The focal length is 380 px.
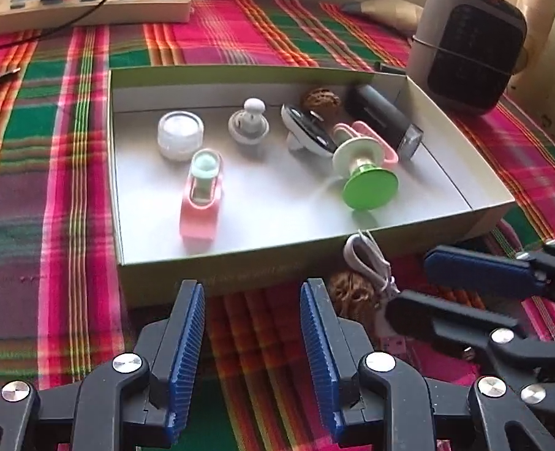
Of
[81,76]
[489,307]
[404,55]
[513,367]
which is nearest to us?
[513,367]

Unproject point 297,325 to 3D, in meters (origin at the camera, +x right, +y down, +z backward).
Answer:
(0.009, 0.046, -0.168)

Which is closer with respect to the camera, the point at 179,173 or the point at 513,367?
the point at 513,367

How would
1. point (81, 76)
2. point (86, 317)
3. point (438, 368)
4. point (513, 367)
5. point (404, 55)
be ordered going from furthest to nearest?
point (404, 55) > point (81, 76) > point (438, 368) > point (86, 317) > point (513, 367)

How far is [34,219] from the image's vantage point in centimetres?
16.6

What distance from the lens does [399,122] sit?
252 mm

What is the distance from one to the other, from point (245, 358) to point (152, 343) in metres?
0.073

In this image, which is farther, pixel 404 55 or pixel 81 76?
pixel 404 55

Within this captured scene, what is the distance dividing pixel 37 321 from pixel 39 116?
15.1cm

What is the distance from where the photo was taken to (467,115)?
35.9 centimetres

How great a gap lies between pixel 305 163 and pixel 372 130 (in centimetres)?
5.6

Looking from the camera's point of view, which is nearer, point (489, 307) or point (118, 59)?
point (489, 307)

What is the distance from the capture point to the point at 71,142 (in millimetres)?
205

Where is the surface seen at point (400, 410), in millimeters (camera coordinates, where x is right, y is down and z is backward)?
(25, 37, -66)

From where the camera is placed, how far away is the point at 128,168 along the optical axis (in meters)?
0.200

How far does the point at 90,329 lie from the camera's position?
14.2 cm

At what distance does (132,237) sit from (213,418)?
0.093 m

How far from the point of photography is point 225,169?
219 millimetres

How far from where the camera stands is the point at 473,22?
27.7 centimetres

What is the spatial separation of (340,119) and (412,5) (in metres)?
0.343

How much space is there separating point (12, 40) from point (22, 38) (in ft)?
0.039

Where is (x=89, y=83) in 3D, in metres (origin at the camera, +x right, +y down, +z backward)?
(-0.143, -0.107, -0.248)

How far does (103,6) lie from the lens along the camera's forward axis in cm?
30.5
